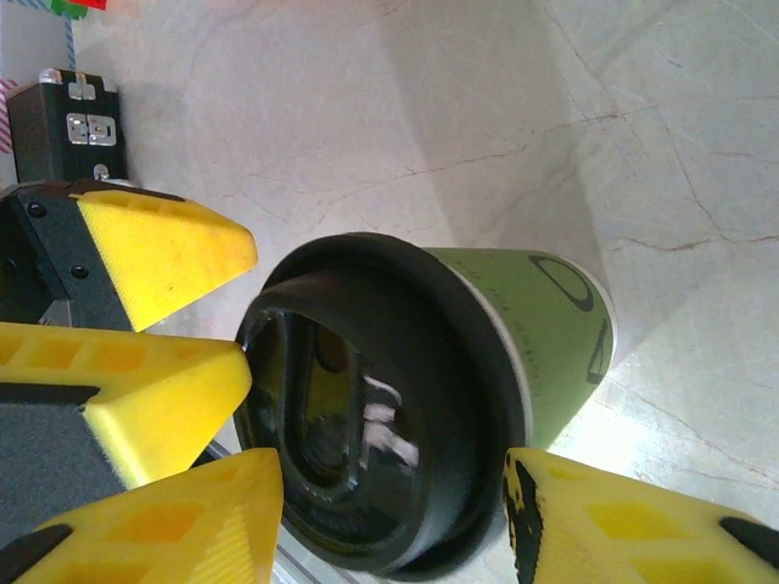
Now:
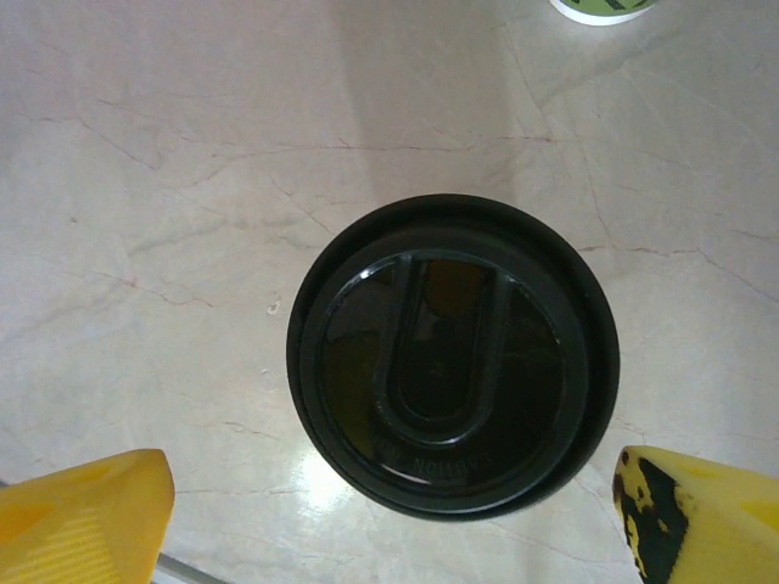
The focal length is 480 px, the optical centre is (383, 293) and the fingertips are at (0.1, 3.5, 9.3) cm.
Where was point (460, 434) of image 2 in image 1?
[335, 496]
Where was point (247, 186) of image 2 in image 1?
[345, 225]
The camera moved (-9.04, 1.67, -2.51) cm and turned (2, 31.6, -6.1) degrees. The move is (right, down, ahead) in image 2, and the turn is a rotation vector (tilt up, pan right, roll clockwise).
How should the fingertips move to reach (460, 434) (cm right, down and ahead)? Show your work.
Same point in image 1: (335, 496)
Lens distortion: small
With the camera's turn undone = (335, 496) rotated by (-2, -31.6, 6.1) degrees = (-19, 550)
Parallax in x = -19 - 460 = -479 px
Pixels from centre = -19 - 383 = -402 px
Depth = (focal length * move right - pixels from centre * move ahead) / parallax = (480 * (-9.04) - (-402) * (-2.51)) / (-479) = (-4339.2 - 1009.02) / (-479) = -5348.22 / (-479) = 11.2 cm
Right of the camera = (x - centre x) * depth / focal length = (460 - 383) * 11.2 / 480 = 1.8 cm
Down from the camera = (y - centre y) * depth / focal length = (434 - 293) * 11.2 / 480 = 3.3 cm
From the fingertips = (right, down, depth) - fingertips = (1.8, 3.3, 11.2) - (0.1, 3.5, 9.3) = (1.7, -0.2, 1.9) cm
Between the fingers? no
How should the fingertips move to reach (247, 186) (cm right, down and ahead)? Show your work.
Same point in image 1: (345, 225)
Lens distortion: small
With the camera's turn undone = (345, 225) rotated by (-2, -31.6, 6.1) degrees = (44, 208)
Parallax in x = 44 - 247 = -203 px
Pixels from centre = 44 - 383 = -339 px
Depth = (focal length * move right - pixels from centre * move ahead) / parallax = (480 * (-9.04) - (-339) * (-2.51)) / (-203) = (-4339.2 - 850.89) / (-203) = -5190.09 / (-203) = 25.6 cm
Right of the camera = (x - centre x) * depth / focal length = (247 - 383) * 25.6 / 480 = -7.3 cm
Down from the camera = (y - centre y) * depth / focal length = (186 - 293) * 25.6 / 480 = -5.7 cm
From the fingertips = (right, down, depth) - fingertips = (-7.3, -5.7, 25.6) - (0.1, 3.5, 9.3) = (-7.4, -9.2, 16.3) cm
Between the fingers? no
